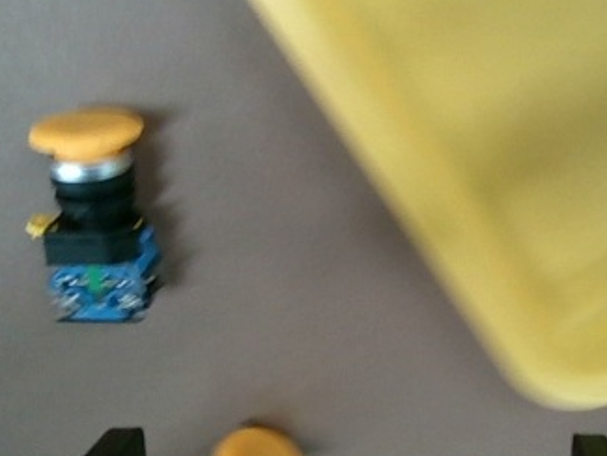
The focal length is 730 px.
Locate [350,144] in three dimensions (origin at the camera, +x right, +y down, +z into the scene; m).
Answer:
(0.019, -0.033, 0.289)

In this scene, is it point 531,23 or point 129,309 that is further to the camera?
point 129,309

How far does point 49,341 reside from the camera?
335 mm

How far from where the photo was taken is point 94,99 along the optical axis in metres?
0.294

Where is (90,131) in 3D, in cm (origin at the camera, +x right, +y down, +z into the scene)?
(-7.5, -3.5, 27.0)

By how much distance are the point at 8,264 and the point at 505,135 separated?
0.213 meters

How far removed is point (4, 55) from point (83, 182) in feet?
0.209

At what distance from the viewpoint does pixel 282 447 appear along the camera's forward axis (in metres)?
0.336

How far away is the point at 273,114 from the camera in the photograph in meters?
0.288

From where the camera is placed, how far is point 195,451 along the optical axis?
1.146ft

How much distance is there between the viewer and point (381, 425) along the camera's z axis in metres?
0.335

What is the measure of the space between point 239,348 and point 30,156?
11.7 cm

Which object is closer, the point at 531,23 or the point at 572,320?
the point at 531,23

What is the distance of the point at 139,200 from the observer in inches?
12.10

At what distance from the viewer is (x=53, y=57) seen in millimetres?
290

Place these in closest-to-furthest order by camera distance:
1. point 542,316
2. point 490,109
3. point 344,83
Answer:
point 344,83 → point 490,109 → point 542,316

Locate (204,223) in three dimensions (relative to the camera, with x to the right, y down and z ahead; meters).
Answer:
(-0.040, -0.002, 0.308)

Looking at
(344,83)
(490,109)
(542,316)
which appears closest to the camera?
(344,83)

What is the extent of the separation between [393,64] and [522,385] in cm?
15.6

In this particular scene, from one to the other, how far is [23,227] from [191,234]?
0.069 metres

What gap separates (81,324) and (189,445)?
0.246 feet

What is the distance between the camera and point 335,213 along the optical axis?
300 mm
